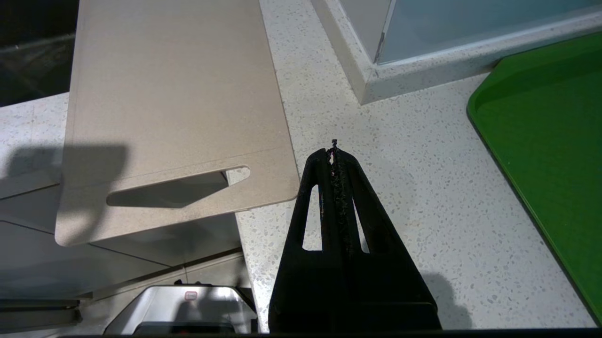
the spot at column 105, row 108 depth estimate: 351 mm
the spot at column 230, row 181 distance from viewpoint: 313 mm
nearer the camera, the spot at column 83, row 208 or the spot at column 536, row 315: The spot at column 536, row 315
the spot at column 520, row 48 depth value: 341 mm
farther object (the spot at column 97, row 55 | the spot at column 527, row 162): The spot at column 97, row 55
